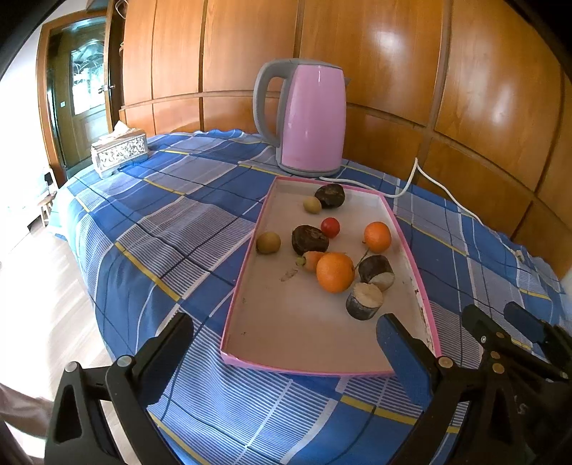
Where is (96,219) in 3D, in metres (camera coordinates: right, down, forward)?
(-0.352, -0.056, 0.298)

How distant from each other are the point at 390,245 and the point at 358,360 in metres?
0.173

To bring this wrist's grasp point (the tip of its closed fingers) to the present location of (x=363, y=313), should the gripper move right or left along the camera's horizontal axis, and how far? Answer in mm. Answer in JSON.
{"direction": "right", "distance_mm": 75}

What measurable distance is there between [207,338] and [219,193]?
0.870 ft

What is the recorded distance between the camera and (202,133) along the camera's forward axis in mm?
723

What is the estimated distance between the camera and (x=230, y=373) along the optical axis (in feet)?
0.535

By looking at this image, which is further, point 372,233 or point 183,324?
point 372,233

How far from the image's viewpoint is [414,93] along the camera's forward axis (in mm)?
361

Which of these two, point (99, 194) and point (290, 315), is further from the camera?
point (99, 194)

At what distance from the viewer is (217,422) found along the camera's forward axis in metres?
0.140

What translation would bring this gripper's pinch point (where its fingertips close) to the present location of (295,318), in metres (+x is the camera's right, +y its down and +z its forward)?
(0.011, 0.031, 0.071)

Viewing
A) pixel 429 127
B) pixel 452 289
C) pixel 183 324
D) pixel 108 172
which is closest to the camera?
pixel 183 324

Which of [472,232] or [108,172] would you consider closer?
[472,232]

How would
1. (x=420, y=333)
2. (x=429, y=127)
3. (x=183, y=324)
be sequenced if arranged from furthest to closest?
(x=429, y=127) > (x=420, y=333) > (x=183, y=324)

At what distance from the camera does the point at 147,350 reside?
0.225 ft

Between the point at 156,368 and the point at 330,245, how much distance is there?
0.247 m

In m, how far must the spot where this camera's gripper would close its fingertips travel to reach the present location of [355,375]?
0.081

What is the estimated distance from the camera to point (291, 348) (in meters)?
0.178

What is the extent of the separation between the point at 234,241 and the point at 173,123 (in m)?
0.867

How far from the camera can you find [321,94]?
33.1cm

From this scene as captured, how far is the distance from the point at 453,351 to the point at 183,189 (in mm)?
499

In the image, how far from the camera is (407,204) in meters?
0.407

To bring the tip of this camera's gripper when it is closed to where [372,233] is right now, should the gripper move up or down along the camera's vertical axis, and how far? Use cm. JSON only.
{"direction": "up", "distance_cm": 5.5}

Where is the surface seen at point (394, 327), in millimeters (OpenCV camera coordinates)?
(52, 36, 89)

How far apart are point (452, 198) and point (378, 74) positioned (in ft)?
1.176

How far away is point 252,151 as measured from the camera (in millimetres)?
535

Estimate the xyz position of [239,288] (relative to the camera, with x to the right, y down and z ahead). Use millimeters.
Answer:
(-40, 36, 193)
